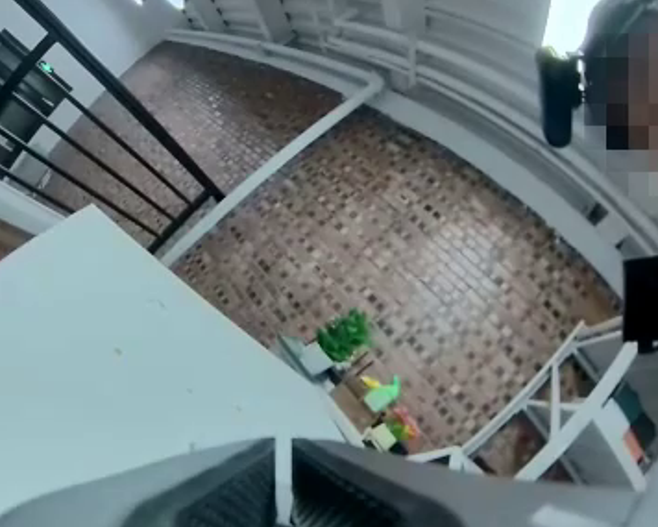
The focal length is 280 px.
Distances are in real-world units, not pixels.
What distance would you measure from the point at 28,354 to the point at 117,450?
102mm

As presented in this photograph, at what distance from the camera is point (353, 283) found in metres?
1.639

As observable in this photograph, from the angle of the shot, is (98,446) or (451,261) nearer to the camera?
(98,446)

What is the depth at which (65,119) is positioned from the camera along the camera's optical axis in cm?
373.3

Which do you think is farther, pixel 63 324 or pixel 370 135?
pixel 370 135

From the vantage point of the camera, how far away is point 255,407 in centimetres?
40.0

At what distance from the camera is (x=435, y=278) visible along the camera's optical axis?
5.155 feet

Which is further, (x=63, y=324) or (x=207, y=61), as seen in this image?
(x=207, y=61)

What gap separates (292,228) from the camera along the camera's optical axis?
185.6 centimetres

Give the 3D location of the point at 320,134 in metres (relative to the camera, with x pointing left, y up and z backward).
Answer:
(0.038, 0.956, -2.004)

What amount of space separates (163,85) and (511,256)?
4537mm

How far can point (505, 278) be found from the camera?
58.91 inches

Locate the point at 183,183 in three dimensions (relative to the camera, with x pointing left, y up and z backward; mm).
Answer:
(1302, 771, -2313)

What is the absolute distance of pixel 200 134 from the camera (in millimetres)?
2533

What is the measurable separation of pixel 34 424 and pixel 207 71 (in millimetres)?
4207

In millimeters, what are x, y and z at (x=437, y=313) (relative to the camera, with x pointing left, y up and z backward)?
(-593, -260, -1494)

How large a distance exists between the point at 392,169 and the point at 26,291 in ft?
6.534

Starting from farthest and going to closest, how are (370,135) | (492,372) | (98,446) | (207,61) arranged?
(207,61) → (370,135) → (492,372) → (98,446)

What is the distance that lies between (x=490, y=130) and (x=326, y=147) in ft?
3.999

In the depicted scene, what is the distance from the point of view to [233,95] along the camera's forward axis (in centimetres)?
268.0

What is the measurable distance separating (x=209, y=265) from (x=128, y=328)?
171.0 cm

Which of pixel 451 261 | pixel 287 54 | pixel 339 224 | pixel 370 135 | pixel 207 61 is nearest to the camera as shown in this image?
pixel 451 261

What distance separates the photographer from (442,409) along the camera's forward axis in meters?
1.281
